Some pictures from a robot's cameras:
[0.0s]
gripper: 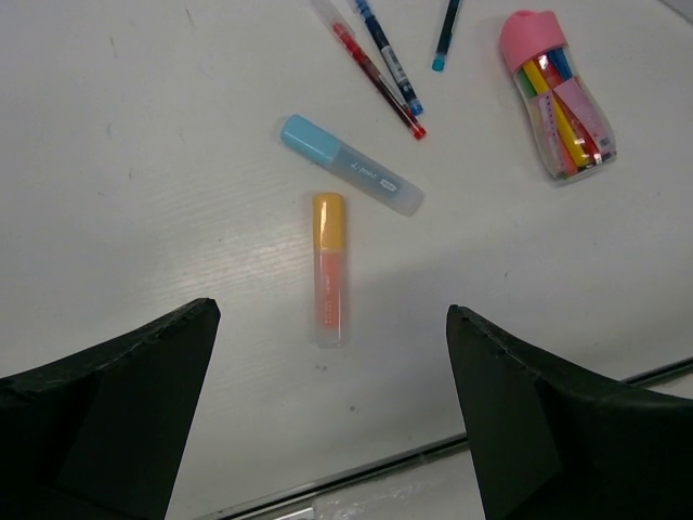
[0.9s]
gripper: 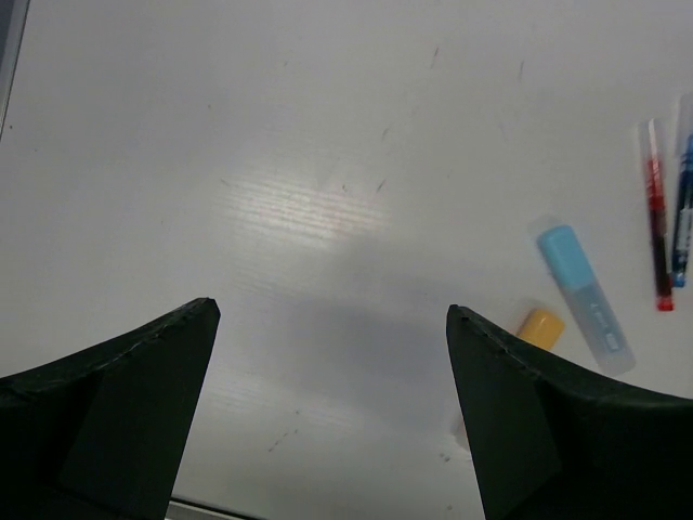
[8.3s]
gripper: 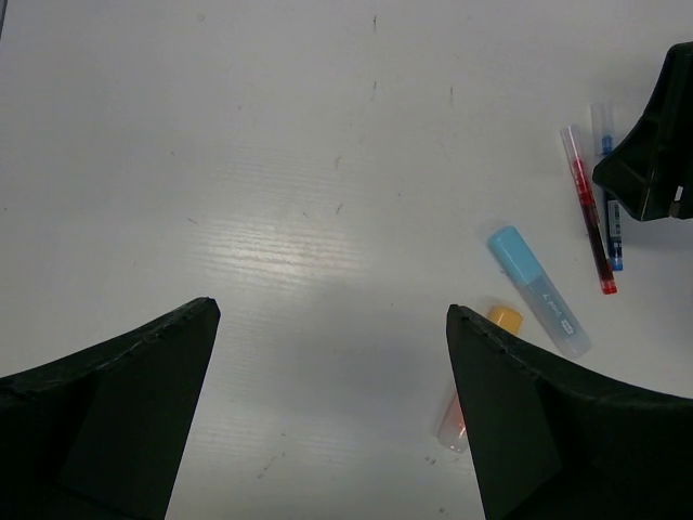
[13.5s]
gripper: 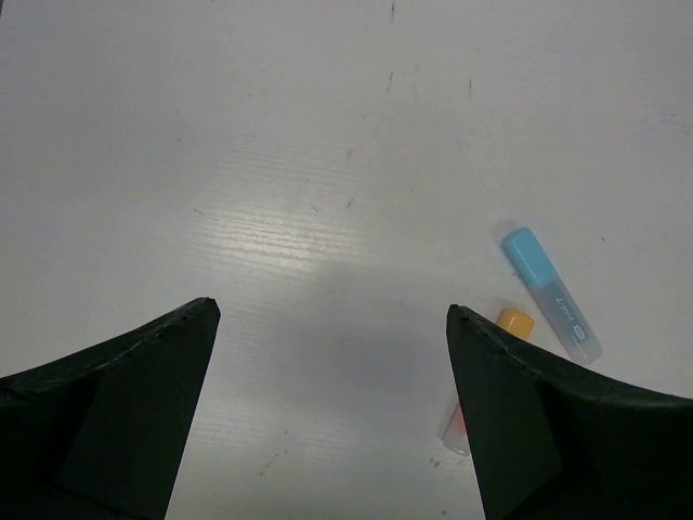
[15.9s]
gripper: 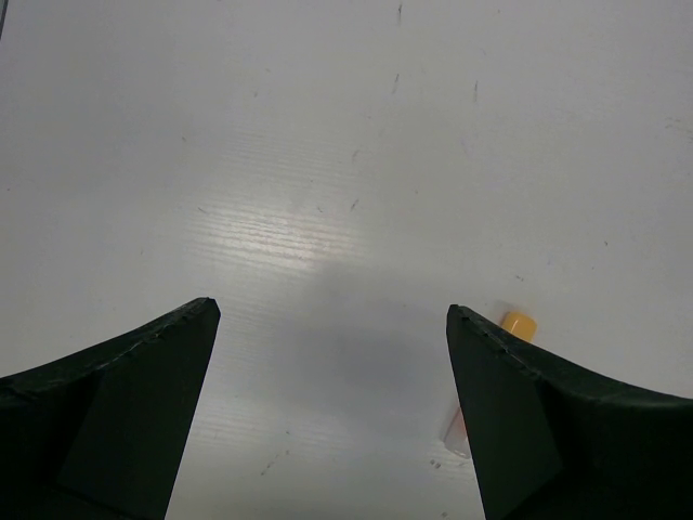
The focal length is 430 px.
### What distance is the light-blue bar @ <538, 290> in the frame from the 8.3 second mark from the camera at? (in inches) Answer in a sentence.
The depth is 13.0 in.

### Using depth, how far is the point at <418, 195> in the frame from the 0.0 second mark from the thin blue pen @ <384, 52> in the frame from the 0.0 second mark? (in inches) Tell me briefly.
About 4.6 in, straight-line.

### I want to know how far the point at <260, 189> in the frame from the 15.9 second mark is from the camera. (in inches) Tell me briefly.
Approximately 12.9 in.

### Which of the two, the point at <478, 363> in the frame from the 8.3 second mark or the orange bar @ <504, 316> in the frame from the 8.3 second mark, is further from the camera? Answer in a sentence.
It would be the orange bar @ <504, 316> in the frame from the 8.3 second mark.

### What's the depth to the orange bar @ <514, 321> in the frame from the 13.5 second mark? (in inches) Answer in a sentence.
It's about 12.6 in away.

